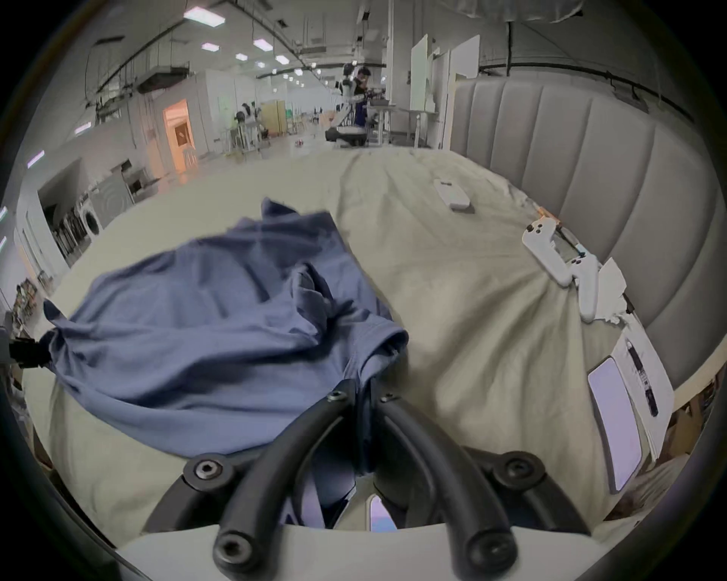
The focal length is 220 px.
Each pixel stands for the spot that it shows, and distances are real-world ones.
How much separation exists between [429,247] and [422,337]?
135 millimetres

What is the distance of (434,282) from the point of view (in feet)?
0.741

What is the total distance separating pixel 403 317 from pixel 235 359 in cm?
14.9

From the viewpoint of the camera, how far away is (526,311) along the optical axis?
194 millimetres

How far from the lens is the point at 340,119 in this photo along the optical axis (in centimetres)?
287.4

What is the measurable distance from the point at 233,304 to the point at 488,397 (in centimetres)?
24.1

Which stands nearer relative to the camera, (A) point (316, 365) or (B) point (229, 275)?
(A) point (316, 365)

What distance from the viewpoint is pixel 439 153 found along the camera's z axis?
71.2 centimetres

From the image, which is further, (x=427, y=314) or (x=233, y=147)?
(x=233, y=147)

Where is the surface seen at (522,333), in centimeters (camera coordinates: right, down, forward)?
(16.1, 4.3, 17.7)

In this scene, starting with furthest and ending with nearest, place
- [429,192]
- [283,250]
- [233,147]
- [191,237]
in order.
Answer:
1. [233,147]
2. [429,192]
3. [191,237]
4. [283,250]

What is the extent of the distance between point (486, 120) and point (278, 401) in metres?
0.854

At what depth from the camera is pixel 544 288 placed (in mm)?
217

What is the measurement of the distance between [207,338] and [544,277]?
15.79 inches

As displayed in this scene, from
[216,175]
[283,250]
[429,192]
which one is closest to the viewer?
[283,250]

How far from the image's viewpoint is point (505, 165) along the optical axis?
0.475 metres

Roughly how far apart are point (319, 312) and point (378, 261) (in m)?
0.116

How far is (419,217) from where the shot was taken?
0.324 meters

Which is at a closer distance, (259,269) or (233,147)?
(259,269)

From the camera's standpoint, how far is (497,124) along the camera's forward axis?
1.434ft

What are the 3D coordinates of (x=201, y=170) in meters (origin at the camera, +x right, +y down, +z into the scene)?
(-3.688, -2.739, 3.461)

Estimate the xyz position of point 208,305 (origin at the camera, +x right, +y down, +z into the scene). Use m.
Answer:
(-0.159, 0.015, 0.183)

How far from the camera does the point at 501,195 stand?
1.372 ft
